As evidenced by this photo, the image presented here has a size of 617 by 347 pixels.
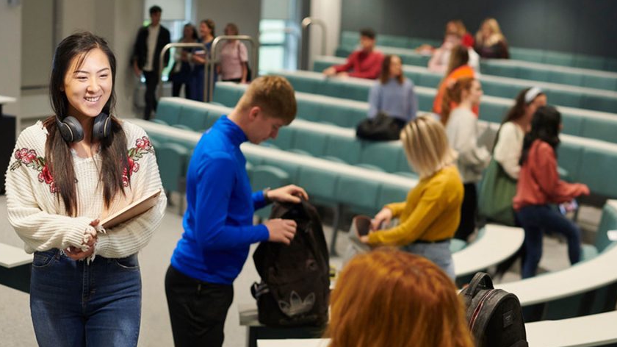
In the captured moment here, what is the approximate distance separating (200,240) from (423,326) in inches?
64.3

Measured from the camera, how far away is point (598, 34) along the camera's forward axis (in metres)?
16.8

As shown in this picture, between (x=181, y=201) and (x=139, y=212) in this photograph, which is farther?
(x=181, y=201)

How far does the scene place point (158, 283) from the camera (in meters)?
6.46

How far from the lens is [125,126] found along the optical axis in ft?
8.56

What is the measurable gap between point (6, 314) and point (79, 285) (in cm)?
331

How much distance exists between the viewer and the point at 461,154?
23.2 ft

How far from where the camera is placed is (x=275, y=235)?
3380mm

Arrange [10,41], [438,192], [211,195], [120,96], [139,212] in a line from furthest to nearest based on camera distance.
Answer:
[120,96]
[10,41]
[438,192]
[211,195]
[139,212]

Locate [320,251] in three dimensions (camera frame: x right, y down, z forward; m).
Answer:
(0.05, 0.31, 3.55)

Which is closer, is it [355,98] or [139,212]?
[139,212]

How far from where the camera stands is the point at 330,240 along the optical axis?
8.00m

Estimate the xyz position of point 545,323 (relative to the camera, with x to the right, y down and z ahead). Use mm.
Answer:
(980, 618, 3709)

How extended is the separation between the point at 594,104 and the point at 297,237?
372 inches

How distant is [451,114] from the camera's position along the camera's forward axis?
715 cm

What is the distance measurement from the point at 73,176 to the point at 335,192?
5183 mm

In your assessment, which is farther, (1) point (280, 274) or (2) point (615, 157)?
(2) point (615, 157)

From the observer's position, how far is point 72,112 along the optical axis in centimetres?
254

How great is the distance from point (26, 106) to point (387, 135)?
603cm

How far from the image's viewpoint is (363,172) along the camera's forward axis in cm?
763

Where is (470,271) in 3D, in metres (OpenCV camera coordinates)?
(0.91, 0.55, 5.05)

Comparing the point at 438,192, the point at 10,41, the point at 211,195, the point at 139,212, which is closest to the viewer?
the point at 139,212

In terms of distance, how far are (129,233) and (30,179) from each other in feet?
1.01
